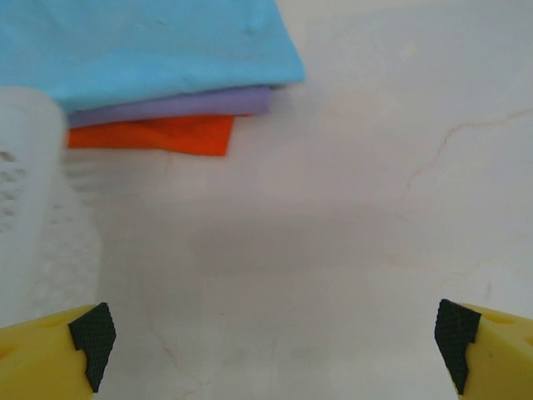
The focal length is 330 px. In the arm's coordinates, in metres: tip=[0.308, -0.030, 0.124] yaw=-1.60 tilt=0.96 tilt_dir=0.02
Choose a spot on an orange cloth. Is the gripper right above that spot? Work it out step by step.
Orange cloth: pixel (154, 135)
Going straight down, the gripper lands at: (286, 351)
Error right in the image ≈ -0.095 m
Error up in the image ≈ 0.151 m
Image right, in the arm's axes = (cos(yaw), sin(yaw)) = (cos(-1.60), sin(-1.60)) = (-0.029, -1.000)
Image up, in the arm's axes = (-sin(yaw), cos(yaw)) = (1.000, -0.029)
Move = error right × image right + error up × image up = -0.095 × (-0.029, -1.000) + 0.151 × (1.000, -0.029) = (0.154, 0.091) m
New position = tip + move = (0.308, -0.030) + (0.154, 0.091) = (0.462, 0.061) m
Length of the move = √(0.154² + 0.091²) = 0.179 m
Lined up (within 0.02 m)? 0.179 ≥ 0.02, so no
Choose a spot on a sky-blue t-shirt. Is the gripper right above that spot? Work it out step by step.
Sky-blue t-shirt: pixel (150, 46)
Going straight down, the gripper lands at: (286, 351)
Error right in the image ≈ -0.087 m
Error up in the image ≈ 0.194 m
Image right, in the arm's axes = (cos(yaw), sin(yaw)) = (cos(-1.60), sin(-1.60)) = (-0.029, -1.000)
Image up, in the arm's axes = (-sin(yaw), cos(yaw)) = (1.000, -0.029)
Move = error right × image right + error up × image up = -0.087 × (-0.029, -1.000) + 0.194 × (1.000, -0.029) = (0.197, 0.081) m
New position = tip + move = (0.308, -0.030) + (0.197, 0.081) = (0.505, 0.051) m
Length of the move = √(0.197² + 0.081²) = 0.213 m
Lined up (within 0.02 m)? 0.213 ≥ 0.02, so no
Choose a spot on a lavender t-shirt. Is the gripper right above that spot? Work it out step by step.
Lavender t-shirt: pixel (175, 106)
Going straight down, the gripper lands at: (286, 351)
Error right in the image ≈ -0.074 m
Error up in the image ≈ 0.162 m
Image right, in the arm's axes = (cos(yaw), sin(yaw)) = (cos(-1.60), sin(-1.60)) = (-0.029, -1.000)
Image up, in the arm's axes = (-sin(yaw), cos(yaw)) = (1.000, -0.029)
Move = error right × image right + error up × image up = -0.074 × (-0.029, -1.000) + 0.162 × (1.000, -0.029) = (0.164, 0.069) m
New position = tip + move = (0.308, -0.030) + (0.164, 0.069) = (0.472, 0.039) m
Length of the move = √(0.164² + 0.069²) = 0.178 m
Lined up (within 0.02 m)? 0.178 ≥ 0.02, so no
